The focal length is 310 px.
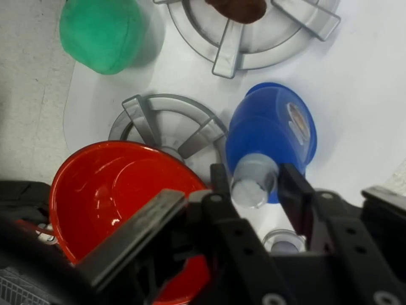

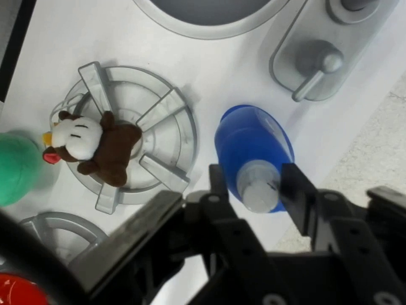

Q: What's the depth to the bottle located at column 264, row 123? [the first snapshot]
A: 18.5 centimeters
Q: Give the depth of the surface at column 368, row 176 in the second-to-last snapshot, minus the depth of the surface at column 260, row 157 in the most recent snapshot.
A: 10.1 centimeters
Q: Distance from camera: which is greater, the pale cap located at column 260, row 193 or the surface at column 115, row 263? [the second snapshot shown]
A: the pale cap located at column 260, row 193
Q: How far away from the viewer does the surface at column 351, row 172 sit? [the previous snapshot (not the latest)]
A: 27.6 centimeters
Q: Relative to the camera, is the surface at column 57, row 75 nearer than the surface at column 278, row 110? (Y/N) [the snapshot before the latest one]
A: N
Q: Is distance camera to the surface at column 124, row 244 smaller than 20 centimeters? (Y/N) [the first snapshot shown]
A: Y
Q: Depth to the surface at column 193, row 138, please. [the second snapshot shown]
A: 28.2 centimeters
